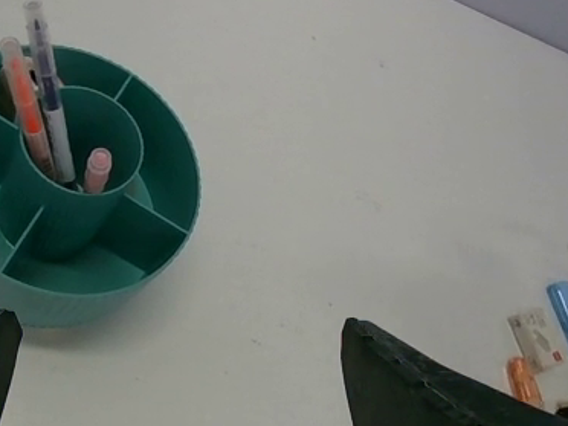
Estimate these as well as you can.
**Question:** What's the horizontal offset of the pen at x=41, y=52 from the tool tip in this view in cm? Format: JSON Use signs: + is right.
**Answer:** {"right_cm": -6.6}

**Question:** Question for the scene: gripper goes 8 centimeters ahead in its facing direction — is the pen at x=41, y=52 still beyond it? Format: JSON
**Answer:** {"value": true}

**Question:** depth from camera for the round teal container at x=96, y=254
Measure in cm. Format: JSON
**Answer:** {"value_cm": 37.2}

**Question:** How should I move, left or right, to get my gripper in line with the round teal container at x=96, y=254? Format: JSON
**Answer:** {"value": "left"}

